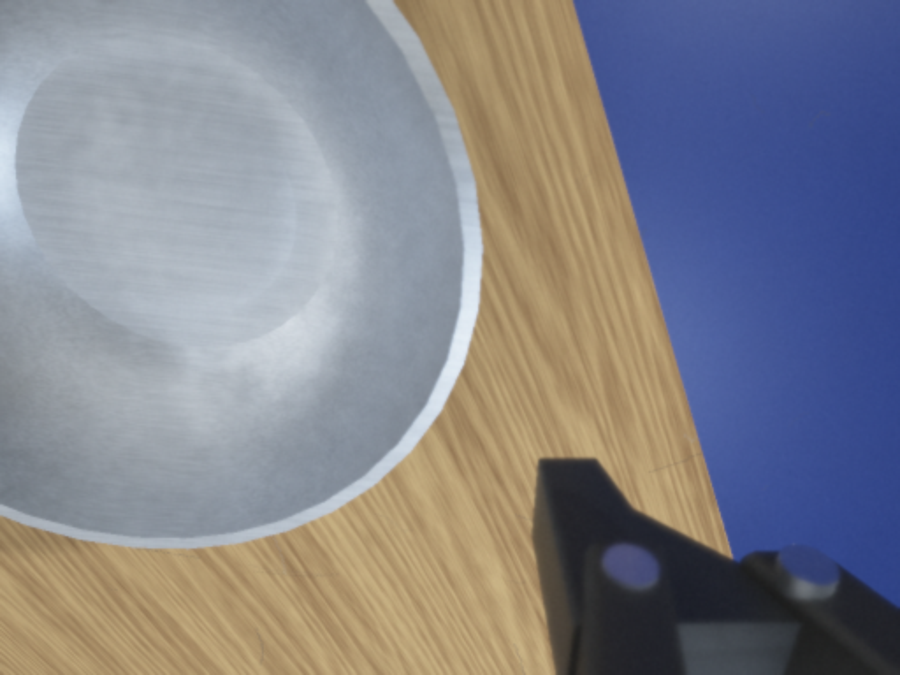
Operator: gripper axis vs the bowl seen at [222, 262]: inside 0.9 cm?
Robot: No
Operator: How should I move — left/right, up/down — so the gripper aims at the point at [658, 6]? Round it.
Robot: Right 7 cm and up 5 cm
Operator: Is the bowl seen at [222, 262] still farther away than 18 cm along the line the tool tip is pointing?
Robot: No
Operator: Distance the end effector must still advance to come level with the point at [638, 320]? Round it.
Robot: 8 cm
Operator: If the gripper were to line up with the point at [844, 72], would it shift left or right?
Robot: Right
